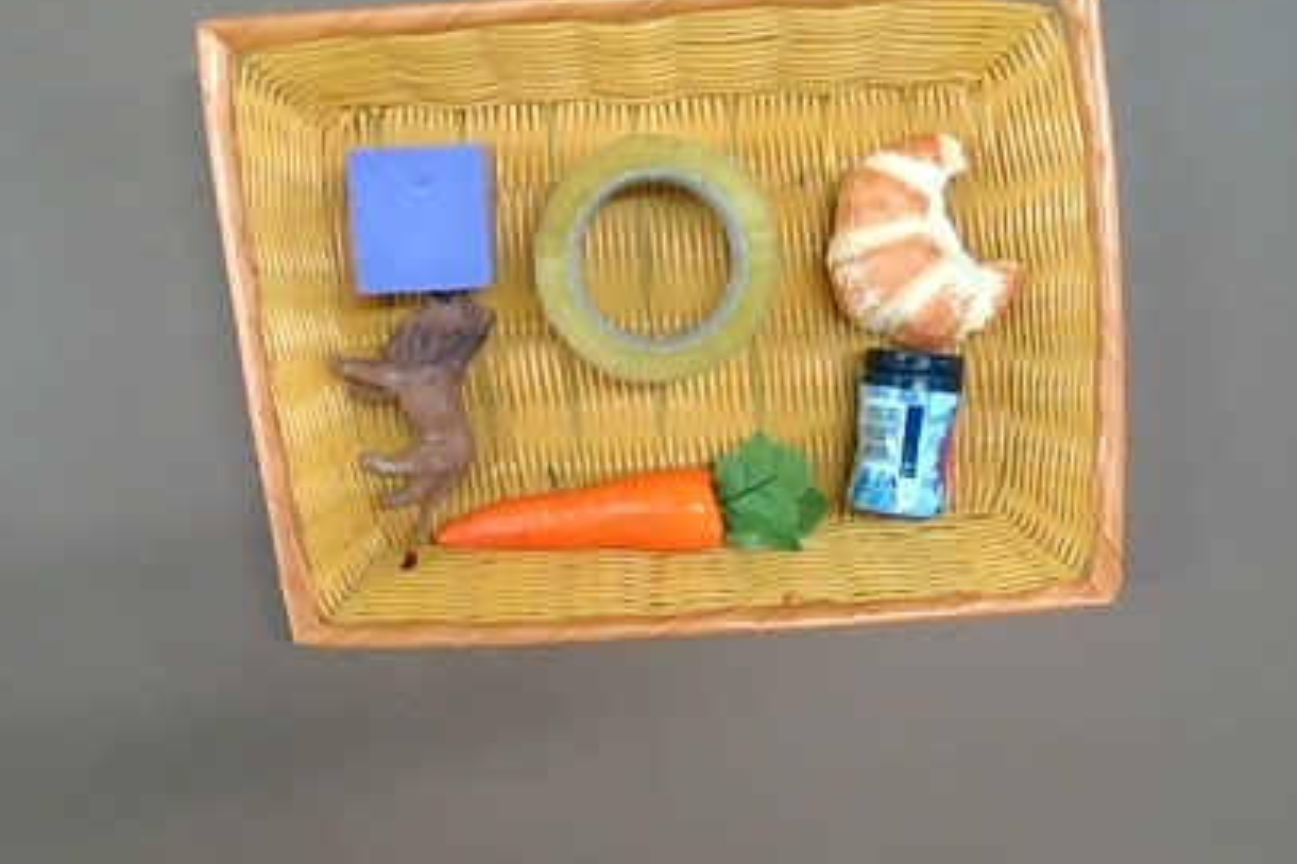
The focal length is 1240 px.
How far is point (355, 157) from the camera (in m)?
0.537
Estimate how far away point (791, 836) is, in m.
0.653
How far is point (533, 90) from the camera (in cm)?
57.4
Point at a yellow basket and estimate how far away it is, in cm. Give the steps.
Location: (795, 74)
Opposite edges: (241, 342), (1118, 281)
Apparent size = sqrt((1118 - 241)**2 + (342 - 281)**2) = 879 px
Physical size ~ 39.2 cm
Depth = focal length * physical size / apparent size = 1240 * 39.2 / 879 = 55.3 cm
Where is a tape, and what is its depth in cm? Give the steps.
Location: (638, 161)
Opposite edges: (571, 345), (742, 173)
Apparent size = sqrt((742 - 571)**2 + (345 - 173)**2) = 243 px
Physical size ~ 11.2 cm
Depth = focal length * physical size / apparent size = 1240 * 11.2 / 243 = 57.2 cm
